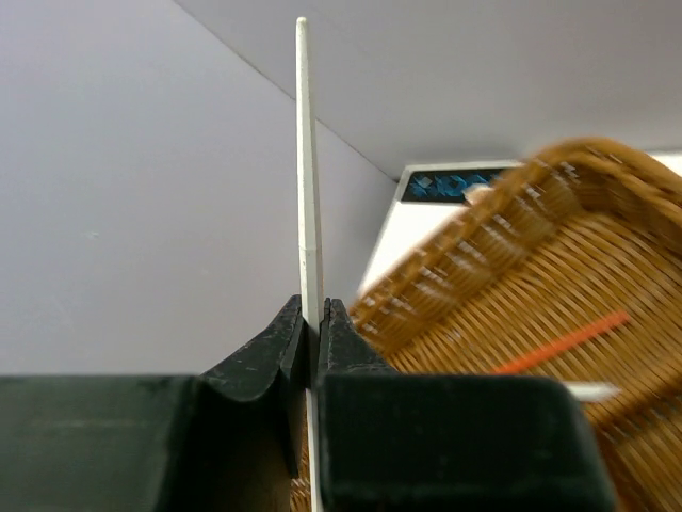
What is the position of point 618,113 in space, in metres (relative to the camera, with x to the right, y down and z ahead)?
(0.162, -0.083, 0.234)

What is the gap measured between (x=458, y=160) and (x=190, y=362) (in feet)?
0.895

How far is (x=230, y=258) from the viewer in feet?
1.115

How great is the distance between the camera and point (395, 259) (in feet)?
1.177

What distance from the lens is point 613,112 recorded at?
23.5 centimetres

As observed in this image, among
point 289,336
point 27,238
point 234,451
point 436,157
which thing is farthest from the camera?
point 436,157

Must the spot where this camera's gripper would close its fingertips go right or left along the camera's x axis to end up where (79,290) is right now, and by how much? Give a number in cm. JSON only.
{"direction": "left", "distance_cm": 16.4}

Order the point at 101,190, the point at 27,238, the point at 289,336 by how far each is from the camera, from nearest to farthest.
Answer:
the point at 289,336, the point at 27,238, the point at 101,190

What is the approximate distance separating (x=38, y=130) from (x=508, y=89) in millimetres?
288

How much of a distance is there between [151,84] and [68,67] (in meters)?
0.050

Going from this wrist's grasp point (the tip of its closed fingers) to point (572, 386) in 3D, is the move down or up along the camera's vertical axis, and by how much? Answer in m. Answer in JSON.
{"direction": "down", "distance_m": 0.049}

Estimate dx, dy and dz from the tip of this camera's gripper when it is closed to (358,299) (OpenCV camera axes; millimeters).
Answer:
(23, 10, 135)

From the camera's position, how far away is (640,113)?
0.747 feet

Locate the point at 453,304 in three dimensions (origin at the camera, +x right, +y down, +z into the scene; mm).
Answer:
(81, 30, 280)

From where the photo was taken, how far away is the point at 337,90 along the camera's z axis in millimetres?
325

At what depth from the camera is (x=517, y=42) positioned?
217 mm

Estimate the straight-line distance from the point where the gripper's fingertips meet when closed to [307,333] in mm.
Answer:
32

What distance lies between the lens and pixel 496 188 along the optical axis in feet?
0.793

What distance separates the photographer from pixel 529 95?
25.0 cm

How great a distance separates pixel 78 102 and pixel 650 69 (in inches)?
12.72

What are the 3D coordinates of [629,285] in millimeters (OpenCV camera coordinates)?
(156, 13, 218)

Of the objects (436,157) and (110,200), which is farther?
(436,157)

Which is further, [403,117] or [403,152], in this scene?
[403,152]

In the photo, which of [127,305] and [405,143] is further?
[405,143]

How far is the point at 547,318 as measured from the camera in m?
0.242

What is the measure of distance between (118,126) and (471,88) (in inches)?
9.20

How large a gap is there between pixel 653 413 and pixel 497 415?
20.6cm
